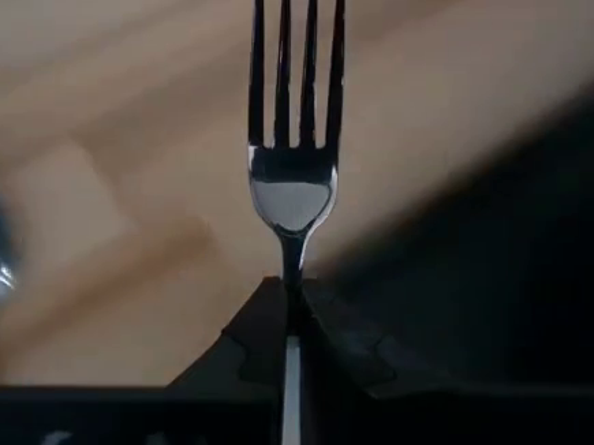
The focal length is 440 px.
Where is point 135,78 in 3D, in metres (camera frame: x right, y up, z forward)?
(-0.065, 0.058, 0.172)

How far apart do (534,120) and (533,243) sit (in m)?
0.057

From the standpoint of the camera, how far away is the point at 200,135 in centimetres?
17.7

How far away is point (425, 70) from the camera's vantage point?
0.670 ft

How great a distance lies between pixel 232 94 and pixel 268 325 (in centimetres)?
12.8

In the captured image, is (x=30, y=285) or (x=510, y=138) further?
(x=510, y=138)

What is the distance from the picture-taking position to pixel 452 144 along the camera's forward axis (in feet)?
0.674

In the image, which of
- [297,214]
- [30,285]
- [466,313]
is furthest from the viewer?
[466,313]

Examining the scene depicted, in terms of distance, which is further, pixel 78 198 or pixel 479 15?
pixel 479 15

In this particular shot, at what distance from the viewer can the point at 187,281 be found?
173 millimetres

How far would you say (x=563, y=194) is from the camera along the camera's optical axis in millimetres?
215

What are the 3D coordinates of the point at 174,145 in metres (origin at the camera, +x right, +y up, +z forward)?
(-0.050, 0.031, 0.174)

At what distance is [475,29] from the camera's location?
0.695 feet

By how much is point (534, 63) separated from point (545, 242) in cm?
8.4

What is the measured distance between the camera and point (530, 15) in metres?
0.220

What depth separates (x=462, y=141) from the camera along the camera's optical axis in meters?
0.207

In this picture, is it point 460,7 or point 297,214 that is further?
point 460,7

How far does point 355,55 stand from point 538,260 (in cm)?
12.4

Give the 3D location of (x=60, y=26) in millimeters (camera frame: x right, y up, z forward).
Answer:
(-93, 77, 165)

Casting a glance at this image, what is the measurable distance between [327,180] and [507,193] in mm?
139

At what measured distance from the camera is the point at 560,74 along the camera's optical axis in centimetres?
22.2

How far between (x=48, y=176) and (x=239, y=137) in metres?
0.076

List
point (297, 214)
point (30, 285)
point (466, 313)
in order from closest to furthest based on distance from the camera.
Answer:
point (297, 214), point (30, 285), point (466, 313)
